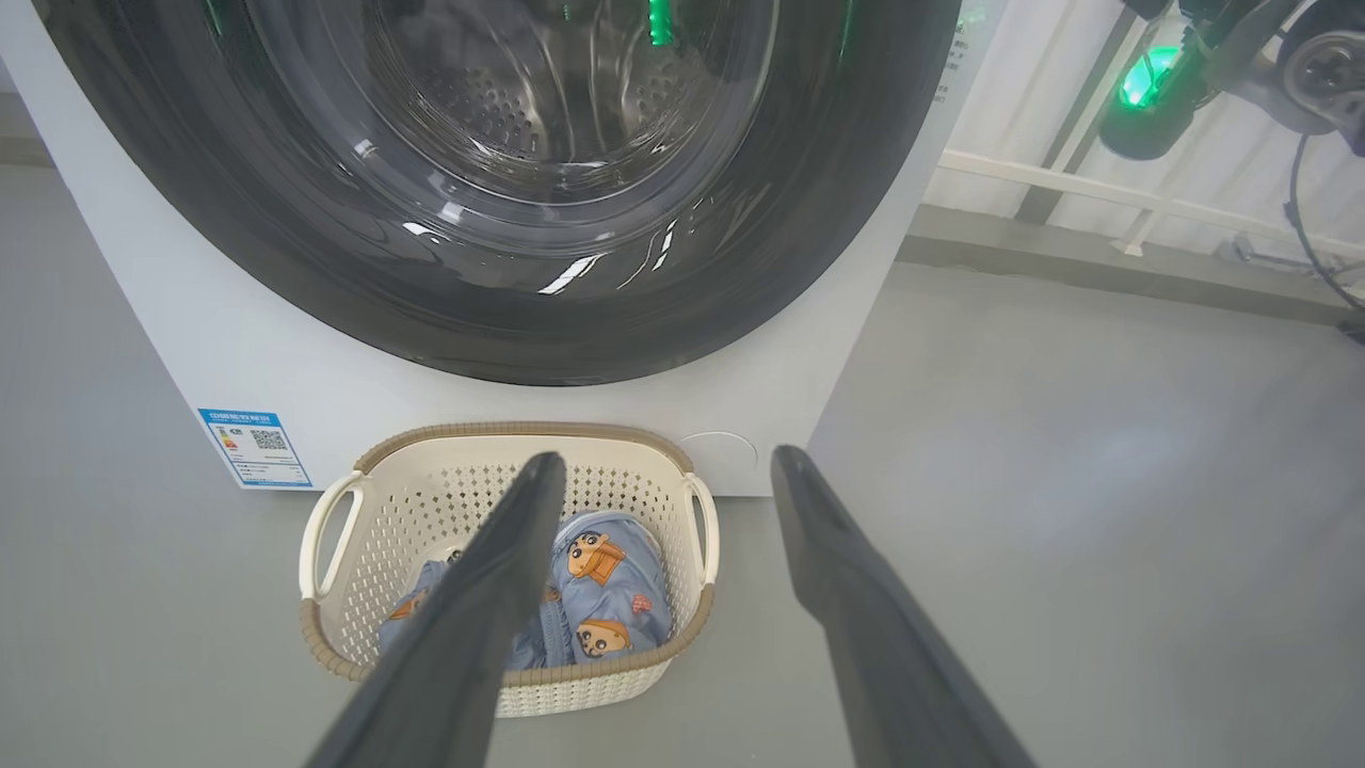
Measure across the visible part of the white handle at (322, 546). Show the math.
Real size ≈ 9.2 cm
Edge pixels: (303, 598), (349, 474)
Size in pixels = √((349 - 303)² + (598 - 474)²) = 132 px
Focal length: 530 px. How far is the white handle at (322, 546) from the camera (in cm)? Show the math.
Depth = focal length · real size / size in pixels = 530 · 9.2 / 132 = 36.9 cm
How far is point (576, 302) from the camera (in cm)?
38.1
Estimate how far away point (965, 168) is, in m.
1.23
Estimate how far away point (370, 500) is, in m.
0.42
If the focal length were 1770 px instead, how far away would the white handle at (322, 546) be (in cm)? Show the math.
Depth = focal length · real size / size in pixels = 1770 · 9.2 / 132 = 123.4 cm
